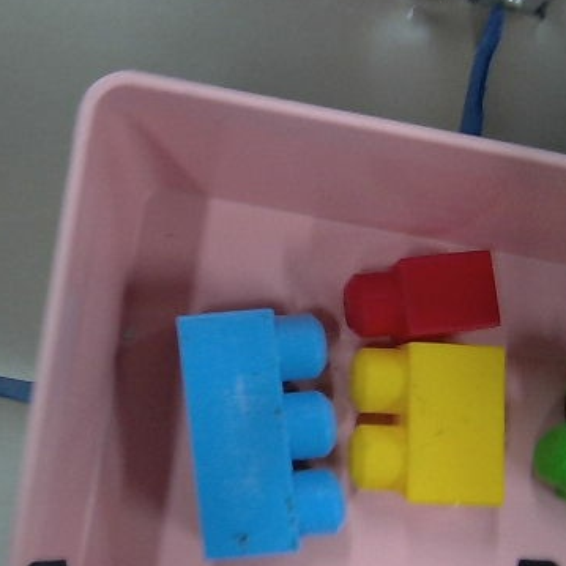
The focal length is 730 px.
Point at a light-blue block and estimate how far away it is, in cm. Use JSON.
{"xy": [253, 428], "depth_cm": 28.4}
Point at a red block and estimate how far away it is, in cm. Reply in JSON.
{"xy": [442, 294], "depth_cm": 29.6}
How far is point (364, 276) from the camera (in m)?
0.306
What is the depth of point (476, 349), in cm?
29.5
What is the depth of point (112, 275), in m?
0.285
